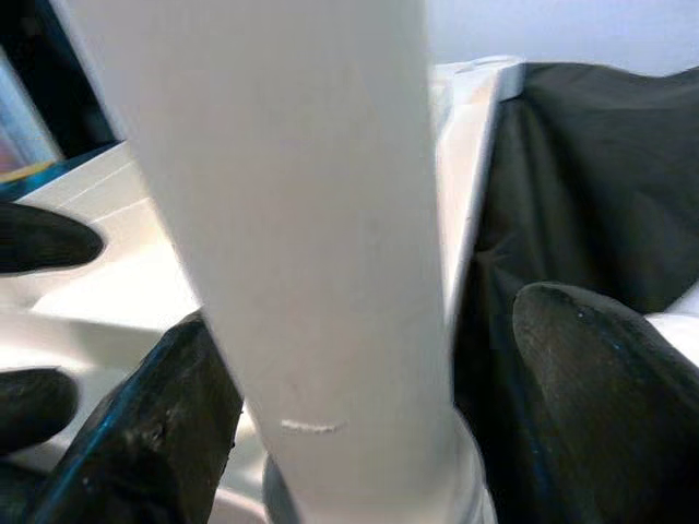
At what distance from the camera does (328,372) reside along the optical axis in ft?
0.20

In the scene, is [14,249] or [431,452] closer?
[431,452]

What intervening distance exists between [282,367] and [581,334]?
50mm

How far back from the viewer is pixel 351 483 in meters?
0.07

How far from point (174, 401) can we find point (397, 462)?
0.121ft

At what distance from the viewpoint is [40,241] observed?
145 millimetres

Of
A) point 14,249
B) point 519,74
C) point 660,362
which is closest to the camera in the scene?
point 660,362

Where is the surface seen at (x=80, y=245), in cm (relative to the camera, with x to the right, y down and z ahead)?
(-9.2, -0.4, 14.9)

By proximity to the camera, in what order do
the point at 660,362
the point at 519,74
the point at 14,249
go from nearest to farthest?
the point at 660,362 → the point at 14,249 → the point at 519,74

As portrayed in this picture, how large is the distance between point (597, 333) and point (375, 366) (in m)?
0.04

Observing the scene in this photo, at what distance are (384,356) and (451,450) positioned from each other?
3.3 cm

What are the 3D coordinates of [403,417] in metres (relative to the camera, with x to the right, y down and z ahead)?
(0.008, 0.025, 0.068)

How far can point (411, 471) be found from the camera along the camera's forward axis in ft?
0.24

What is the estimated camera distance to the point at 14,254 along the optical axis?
0.471 ft

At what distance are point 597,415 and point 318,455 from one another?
0.04m

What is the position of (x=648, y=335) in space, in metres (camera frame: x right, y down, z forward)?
(0.046, 0.012, 0.068)

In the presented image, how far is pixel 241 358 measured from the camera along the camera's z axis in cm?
6.3

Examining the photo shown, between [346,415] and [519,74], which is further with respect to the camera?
[519,74]

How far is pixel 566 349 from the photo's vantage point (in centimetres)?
7.7

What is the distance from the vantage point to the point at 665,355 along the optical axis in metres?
0.06

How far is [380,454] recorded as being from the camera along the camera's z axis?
0.07 m

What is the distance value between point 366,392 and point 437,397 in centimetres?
1.7
